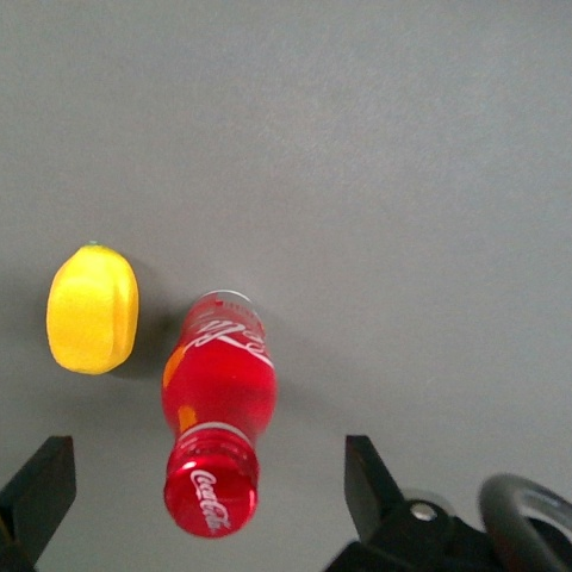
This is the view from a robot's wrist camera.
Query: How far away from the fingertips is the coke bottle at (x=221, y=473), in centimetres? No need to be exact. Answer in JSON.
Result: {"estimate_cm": 4}
